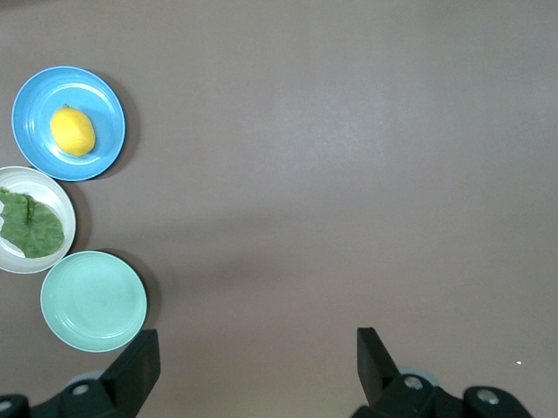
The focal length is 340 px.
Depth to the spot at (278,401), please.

26.9 in

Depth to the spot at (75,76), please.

23.0 in

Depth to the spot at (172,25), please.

23.3 in

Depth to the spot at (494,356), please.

26.5 in

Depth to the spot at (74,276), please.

25.3 in

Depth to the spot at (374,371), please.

4.8 in

